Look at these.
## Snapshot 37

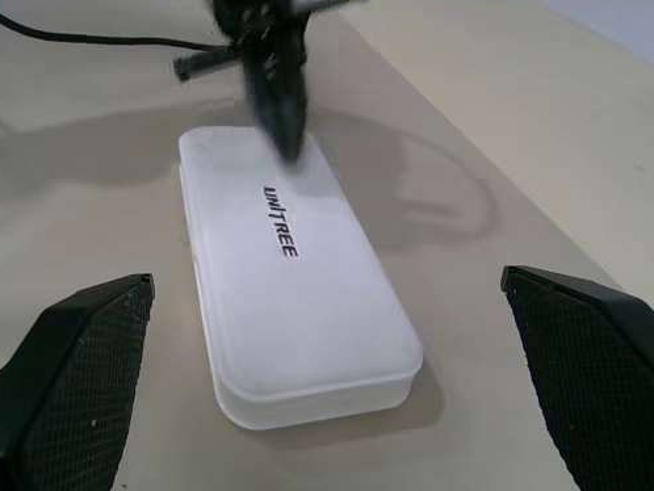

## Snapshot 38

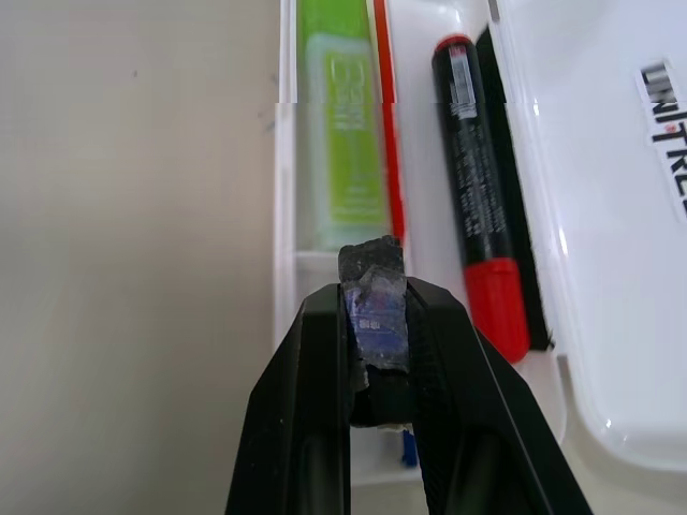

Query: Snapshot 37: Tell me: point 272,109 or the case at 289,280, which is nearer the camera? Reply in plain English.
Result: Between point 272,109 and the case at 289,280, the one more in the foreground is the case at 289,280.
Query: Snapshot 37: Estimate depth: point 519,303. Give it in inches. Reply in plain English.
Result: Relative to the camera, point 519,303 sits at a depth of 3.9 in.
